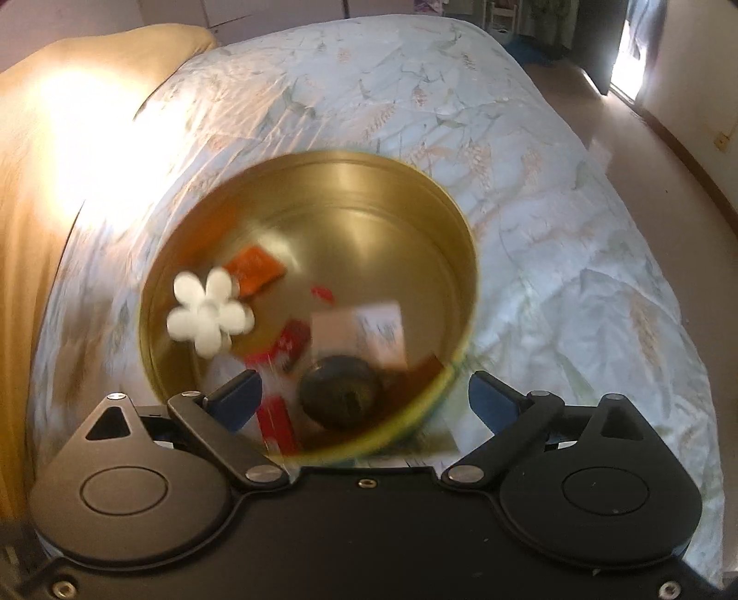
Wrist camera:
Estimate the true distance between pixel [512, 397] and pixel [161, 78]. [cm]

93

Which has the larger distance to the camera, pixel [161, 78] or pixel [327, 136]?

pixel [161, 78]

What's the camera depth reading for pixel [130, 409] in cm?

7

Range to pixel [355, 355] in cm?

25

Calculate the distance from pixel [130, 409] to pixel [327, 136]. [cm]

43

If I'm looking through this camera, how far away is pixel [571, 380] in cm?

24

